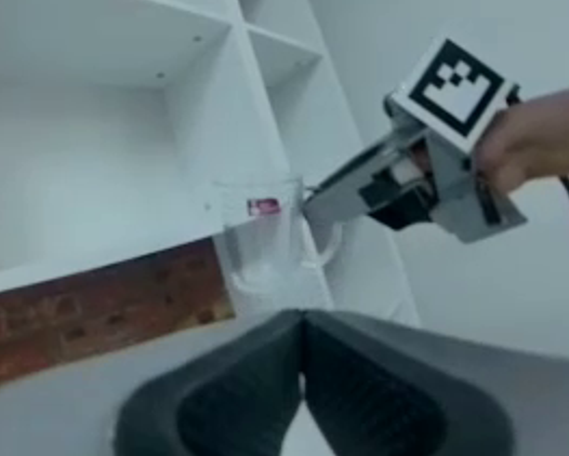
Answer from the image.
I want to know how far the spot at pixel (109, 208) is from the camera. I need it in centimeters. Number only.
51.6
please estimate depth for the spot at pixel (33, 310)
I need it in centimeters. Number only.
46.0
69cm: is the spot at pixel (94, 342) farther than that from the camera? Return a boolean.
false
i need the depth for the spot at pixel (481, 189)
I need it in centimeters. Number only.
22.7
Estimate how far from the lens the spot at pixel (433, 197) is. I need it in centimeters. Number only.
24.2
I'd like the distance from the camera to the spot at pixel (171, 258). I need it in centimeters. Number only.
66.7
